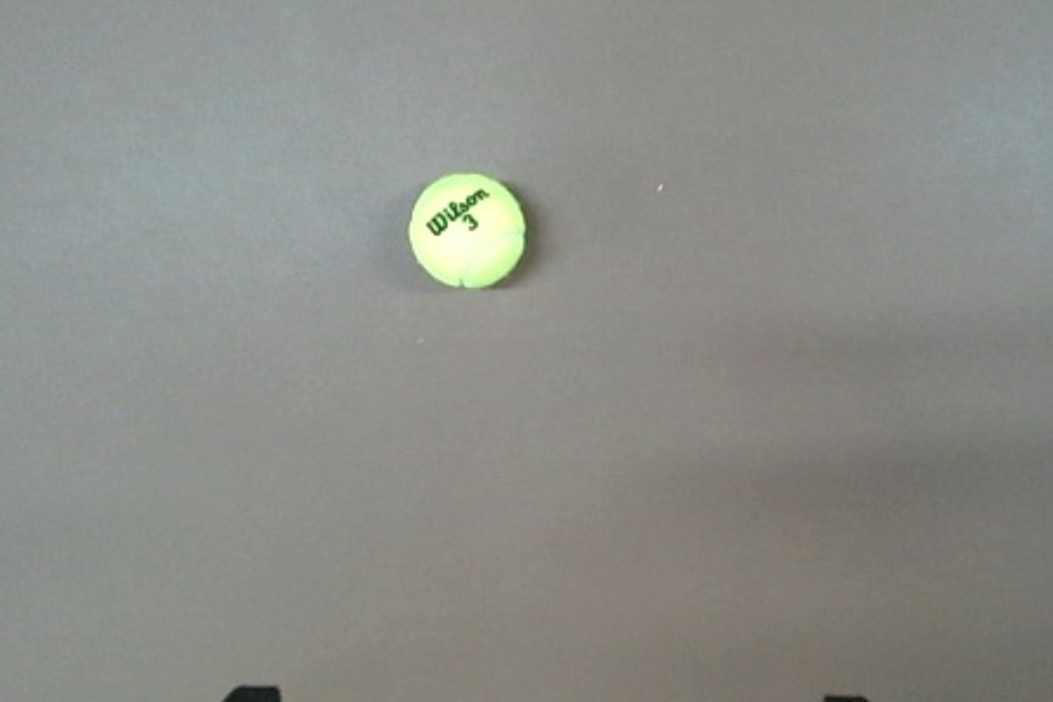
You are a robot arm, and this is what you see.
Input: What distance separates the tennis ball at pixel (469, 220) from the camera?
Output: Roughly 20.6 inches.
Input: Judging by the image, how wide do you think the tennis ball at pixel (469, 220) is?
Output: Probably around 2.6 inches.
